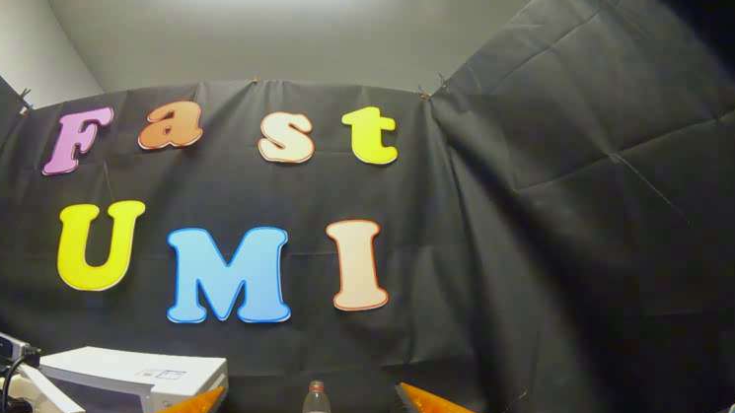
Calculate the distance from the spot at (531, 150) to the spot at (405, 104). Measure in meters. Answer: 0.60
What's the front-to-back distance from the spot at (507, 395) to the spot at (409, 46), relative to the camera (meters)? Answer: 1.48
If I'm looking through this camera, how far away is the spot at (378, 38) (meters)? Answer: 2.06
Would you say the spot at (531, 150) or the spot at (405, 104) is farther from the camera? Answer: spot at (405, 104)
